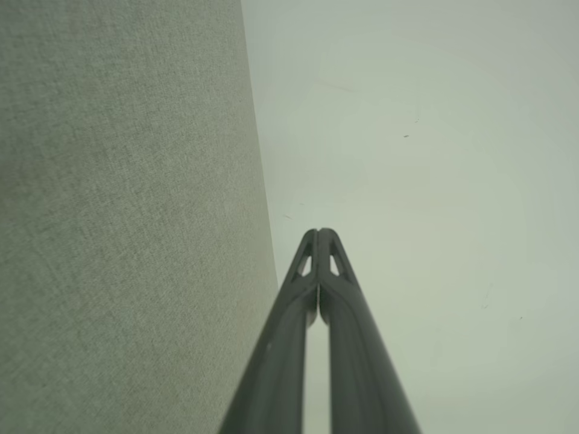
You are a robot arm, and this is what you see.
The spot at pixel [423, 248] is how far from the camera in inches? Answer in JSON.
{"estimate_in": 23.2}
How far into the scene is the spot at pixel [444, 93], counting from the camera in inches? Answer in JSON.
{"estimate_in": 19.2}
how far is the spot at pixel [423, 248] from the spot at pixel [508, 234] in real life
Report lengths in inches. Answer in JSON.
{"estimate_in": 6.5}
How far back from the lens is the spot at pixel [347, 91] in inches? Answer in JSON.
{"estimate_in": 21.1}
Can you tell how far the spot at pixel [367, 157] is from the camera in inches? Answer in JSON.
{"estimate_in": 22.4}
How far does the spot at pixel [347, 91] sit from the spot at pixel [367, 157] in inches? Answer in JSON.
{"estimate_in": 4.9}
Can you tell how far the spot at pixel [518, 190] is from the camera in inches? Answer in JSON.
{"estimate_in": 20.0}
